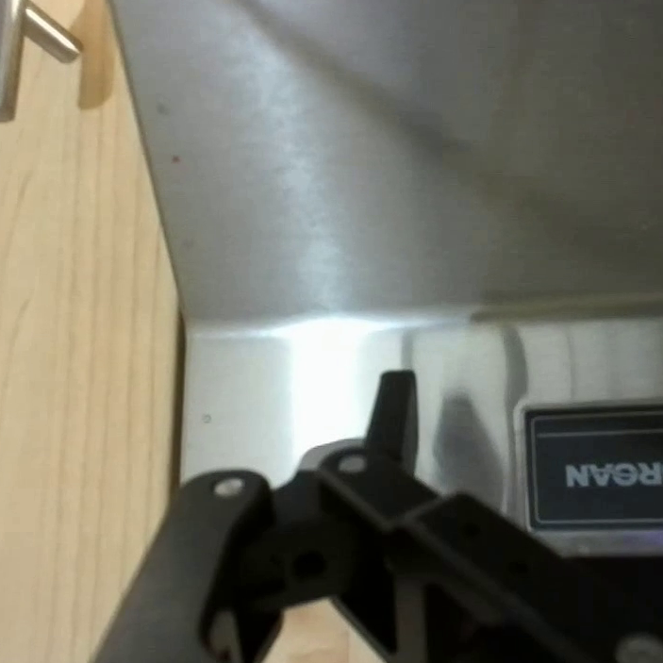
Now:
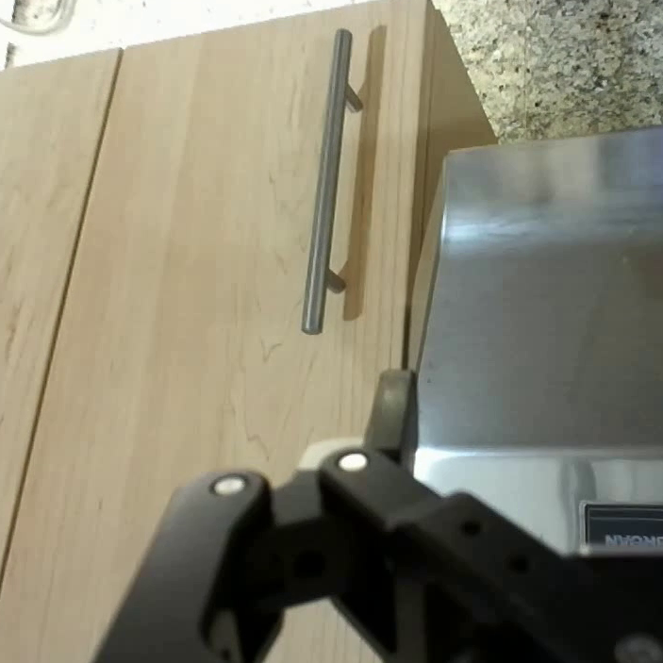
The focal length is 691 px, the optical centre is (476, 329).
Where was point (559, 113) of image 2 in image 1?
out of view
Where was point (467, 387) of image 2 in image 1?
[260, 167]
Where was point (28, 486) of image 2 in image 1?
out of view
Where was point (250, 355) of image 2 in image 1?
out of view
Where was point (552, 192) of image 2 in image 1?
out of view
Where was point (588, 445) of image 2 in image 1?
[524, 298]
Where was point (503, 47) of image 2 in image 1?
out of view
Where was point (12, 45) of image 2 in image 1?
out of view
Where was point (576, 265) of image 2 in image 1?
out of view
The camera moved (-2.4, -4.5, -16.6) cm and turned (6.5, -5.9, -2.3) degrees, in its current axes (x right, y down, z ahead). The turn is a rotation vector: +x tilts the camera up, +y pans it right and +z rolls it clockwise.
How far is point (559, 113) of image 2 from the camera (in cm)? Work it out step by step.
Match in image 1: out of view, so can't triangulate
Depth by eye ≈ 79.7 cm
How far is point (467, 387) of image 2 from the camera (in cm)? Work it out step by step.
Match in image 1: (260, 167)
Lens distortion: small
Without the rotation = (260, 167) rotated by (-6.5, 5.9, 2.3) degrees = (344, 244)
Disparity in y = 244 - 387 = -143 px
Pixels from centre = 244 - 329 = -85 px
Depth = (focal length × move down - pixels from centre × move ahead) / disparity = (691 × (-4.5) - (-85) × (-16.6)) / (-143) = (-3109.5 - 1411) / (-143) = -4520.5 / (-143) = 31.6 cm
